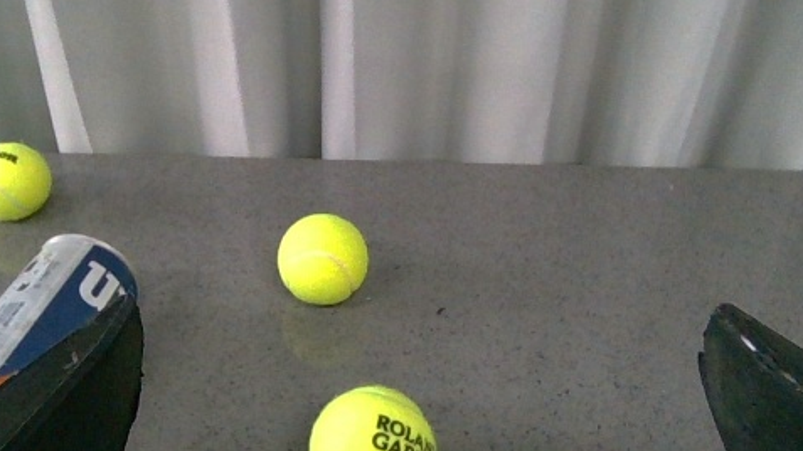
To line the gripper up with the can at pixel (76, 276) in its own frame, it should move 7 inches to the left and 8 inches down.
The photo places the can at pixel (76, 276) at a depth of 16 inches.
